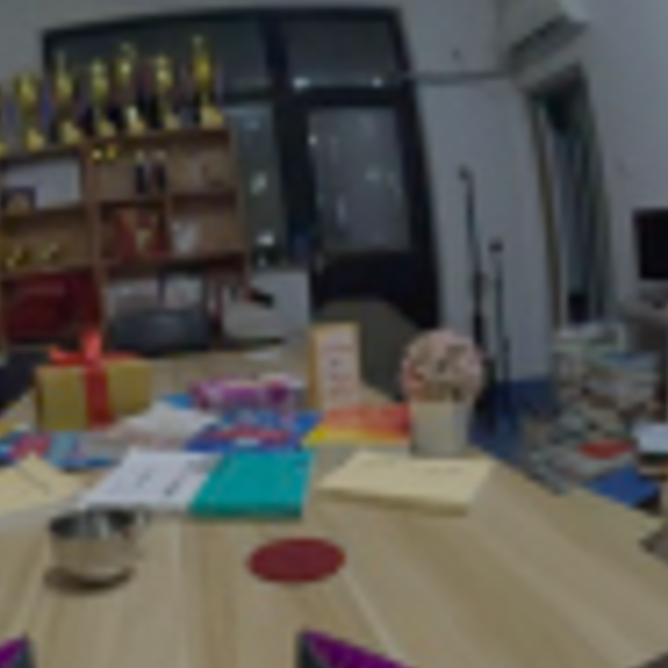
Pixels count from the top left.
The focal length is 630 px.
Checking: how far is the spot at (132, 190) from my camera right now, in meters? 3.404 meters
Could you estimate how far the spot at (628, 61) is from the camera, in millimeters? 2850 millimeters
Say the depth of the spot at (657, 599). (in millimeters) 445 millimeters
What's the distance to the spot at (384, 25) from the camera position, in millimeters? 3891 millimeters
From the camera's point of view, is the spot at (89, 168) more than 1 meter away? Yes
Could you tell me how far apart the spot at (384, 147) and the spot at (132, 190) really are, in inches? 63.7 inches
